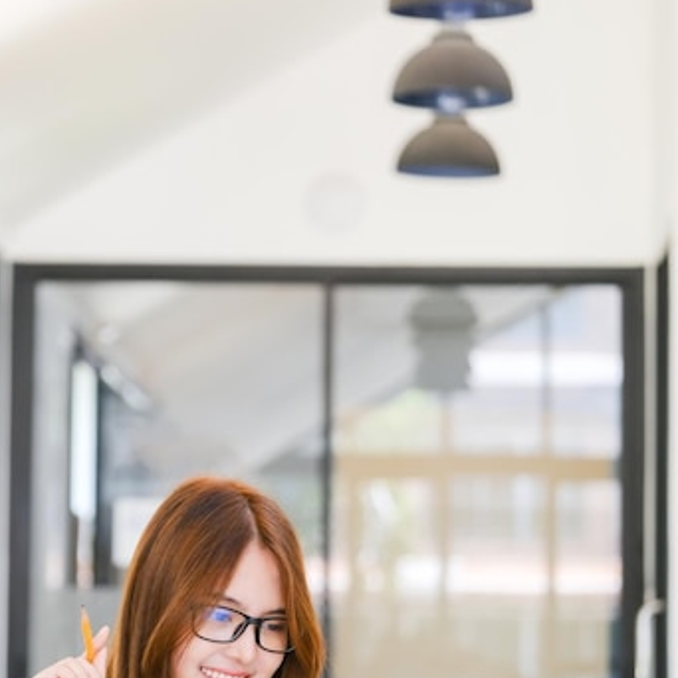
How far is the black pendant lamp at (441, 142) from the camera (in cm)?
773.5
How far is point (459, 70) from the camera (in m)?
6.832
